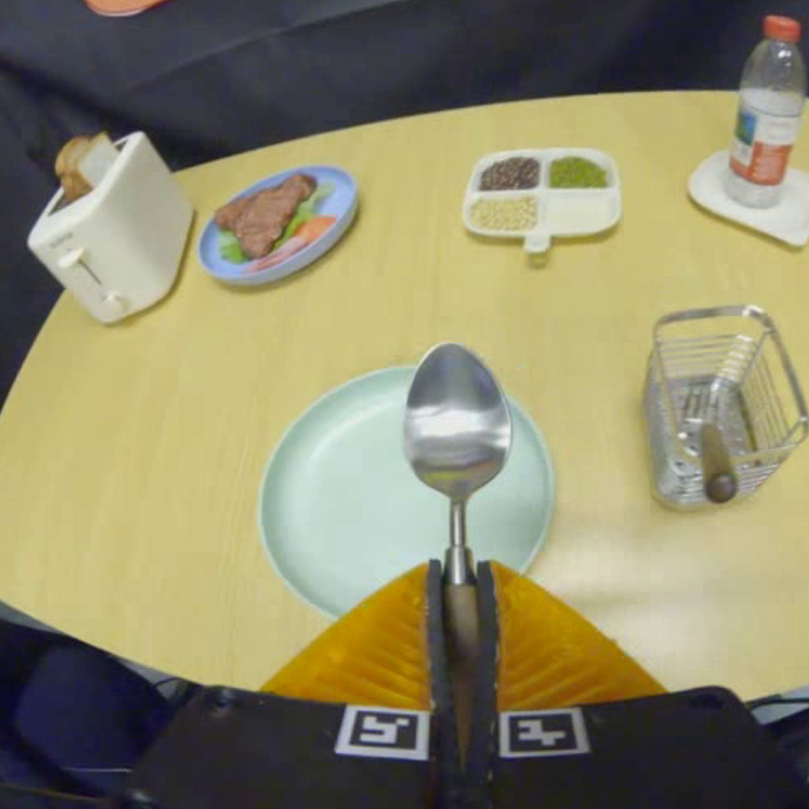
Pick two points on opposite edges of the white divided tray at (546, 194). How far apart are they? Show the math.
Real span: about 16.0 cm
Opposite edges: (462, 201), (621, 201)
Span in the image = 621 - 462 = 159 px
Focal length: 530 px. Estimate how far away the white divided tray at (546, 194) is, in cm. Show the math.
Depth = focal length * real span / span in the image = 530 * 16.0 / 159 = 53.3 cm
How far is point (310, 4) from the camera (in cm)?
62.2
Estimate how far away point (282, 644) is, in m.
0.278
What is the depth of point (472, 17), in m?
0.671
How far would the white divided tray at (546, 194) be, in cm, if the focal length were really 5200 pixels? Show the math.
Depth = focal length * real span / span in the image = 5200 * 16.0 / 159 = 523.3 cm
